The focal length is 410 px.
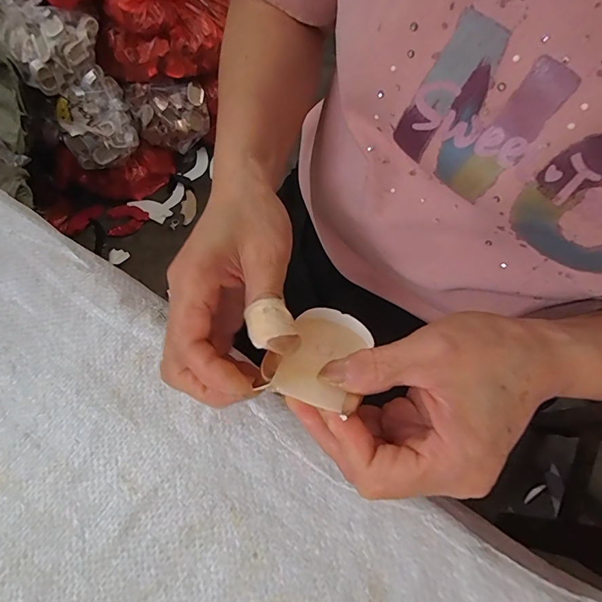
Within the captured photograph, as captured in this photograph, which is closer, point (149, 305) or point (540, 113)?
point (540, 113)

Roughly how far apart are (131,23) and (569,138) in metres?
0.964

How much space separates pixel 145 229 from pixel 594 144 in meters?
1.036

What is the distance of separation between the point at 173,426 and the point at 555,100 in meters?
0.255

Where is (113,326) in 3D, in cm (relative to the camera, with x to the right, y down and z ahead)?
(-12.3, 1.6, 25.8)

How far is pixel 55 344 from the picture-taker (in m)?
0.253

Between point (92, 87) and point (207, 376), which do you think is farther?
point (92, 87)

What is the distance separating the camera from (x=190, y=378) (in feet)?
0.649

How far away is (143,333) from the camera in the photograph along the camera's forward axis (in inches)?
10.24

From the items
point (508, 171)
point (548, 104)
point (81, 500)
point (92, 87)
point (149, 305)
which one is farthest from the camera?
point (92, 87)

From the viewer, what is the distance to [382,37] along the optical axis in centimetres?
20.0

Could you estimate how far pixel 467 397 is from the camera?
17.5 cm

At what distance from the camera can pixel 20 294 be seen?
0.856ft

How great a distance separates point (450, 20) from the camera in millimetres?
180

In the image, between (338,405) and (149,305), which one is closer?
(338,405)

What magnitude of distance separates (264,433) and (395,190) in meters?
0.168

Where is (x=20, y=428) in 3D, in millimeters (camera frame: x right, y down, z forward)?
(-170, 76, 239)

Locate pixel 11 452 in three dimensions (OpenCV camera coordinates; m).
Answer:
(-0.172, 0.089, 0.235)

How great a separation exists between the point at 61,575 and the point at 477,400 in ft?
0.757

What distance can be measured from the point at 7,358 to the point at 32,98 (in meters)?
0.898

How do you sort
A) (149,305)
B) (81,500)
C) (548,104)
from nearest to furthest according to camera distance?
1. (548,104)
2. (81,500)
3. (149,305)

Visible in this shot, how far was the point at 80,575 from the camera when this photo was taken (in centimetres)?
22.1

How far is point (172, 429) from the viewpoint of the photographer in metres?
0.244
